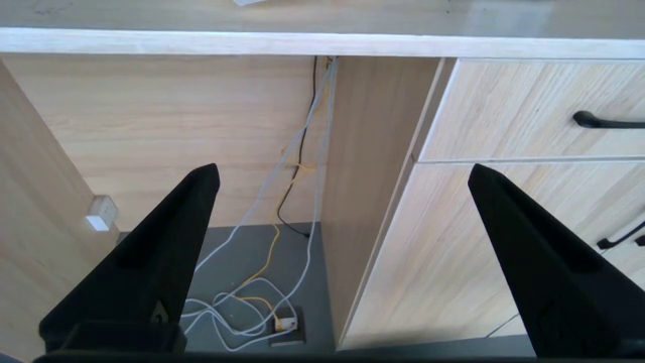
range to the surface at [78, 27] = 8.9 inches.
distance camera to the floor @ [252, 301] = 43.3 inches.
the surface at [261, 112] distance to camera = 35.4 inches.
